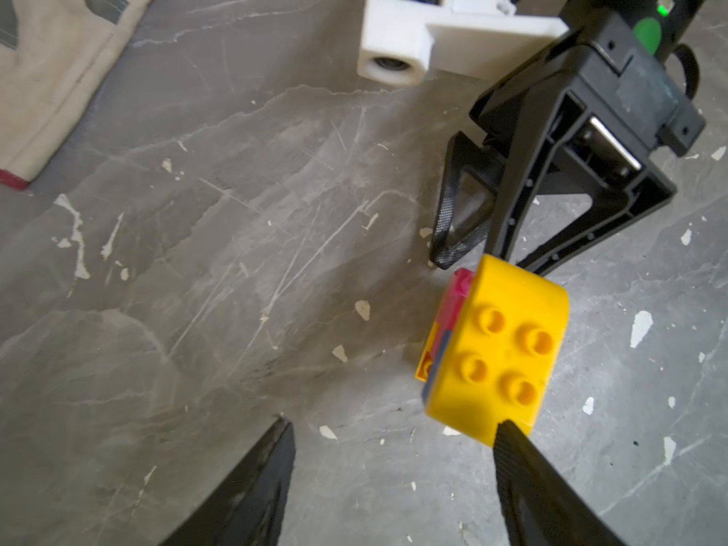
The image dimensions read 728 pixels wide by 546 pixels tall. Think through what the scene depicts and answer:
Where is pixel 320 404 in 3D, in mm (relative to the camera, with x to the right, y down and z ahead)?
(-25, 75, 193)

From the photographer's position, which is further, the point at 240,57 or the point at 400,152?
the point at 240,57

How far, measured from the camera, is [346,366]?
197 mm

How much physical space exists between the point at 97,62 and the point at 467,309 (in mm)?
305

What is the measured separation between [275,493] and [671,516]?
0.785 ft

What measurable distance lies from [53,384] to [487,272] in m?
0.26

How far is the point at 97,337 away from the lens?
8.10 inches

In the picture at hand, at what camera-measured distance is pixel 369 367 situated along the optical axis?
19.6cm

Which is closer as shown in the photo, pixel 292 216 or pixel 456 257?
pixel 456 257

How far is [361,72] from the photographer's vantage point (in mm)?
144

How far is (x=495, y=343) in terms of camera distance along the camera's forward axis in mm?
104

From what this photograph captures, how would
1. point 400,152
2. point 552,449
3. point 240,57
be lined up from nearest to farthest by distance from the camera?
point 552,449 → point 400,152 → point 240,57

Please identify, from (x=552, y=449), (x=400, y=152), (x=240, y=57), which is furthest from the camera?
(x=240, y=57)

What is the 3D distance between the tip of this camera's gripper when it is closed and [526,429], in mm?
46

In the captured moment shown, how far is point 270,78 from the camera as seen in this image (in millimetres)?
240

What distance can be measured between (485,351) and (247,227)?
175 mm

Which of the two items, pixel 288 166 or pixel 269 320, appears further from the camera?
pixel 288 166

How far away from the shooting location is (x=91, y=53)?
23.2 cm

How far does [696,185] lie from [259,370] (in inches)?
13.49

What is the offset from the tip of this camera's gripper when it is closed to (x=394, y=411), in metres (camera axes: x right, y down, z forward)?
(0.011, 0.032, 0.094)

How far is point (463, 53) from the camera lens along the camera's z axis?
0.14m

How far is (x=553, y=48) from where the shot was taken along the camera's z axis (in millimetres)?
128

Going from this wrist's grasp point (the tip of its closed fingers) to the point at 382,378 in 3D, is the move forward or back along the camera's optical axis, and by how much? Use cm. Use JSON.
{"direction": "forward", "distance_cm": 9.8}

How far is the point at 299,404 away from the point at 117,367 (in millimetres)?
113

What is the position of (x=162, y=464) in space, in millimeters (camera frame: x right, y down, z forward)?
(-115, 104, 190)

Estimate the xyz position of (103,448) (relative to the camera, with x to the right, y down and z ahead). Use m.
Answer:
(-0.149, 0.095, 0.193)

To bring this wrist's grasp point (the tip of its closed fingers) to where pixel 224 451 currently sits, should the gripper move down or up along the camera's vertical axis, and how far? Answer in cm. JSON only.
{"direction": "down", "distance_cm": 5.0}
